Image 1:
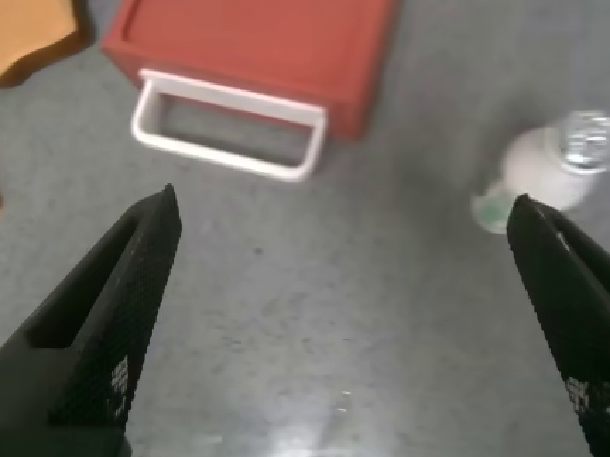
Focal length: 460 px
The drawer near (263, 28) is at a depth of 0.328 meters.
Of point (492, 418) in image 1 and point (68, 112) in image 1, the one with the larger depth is point (68, 112) in image 1.
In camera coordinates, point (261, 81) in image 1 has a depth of 0.317 meters.
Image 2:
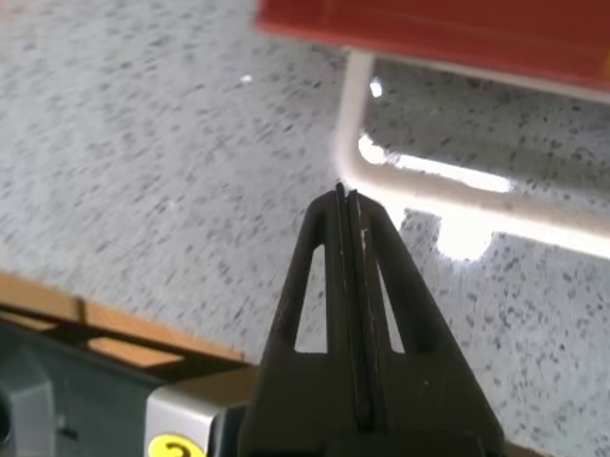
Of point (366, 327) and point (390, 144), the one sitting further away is point (390, 144).
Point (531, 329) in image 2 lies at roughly 0.200 meters from the camera.
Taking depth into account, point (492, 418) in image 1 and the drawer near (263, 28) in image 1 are 0.328 meters apart.
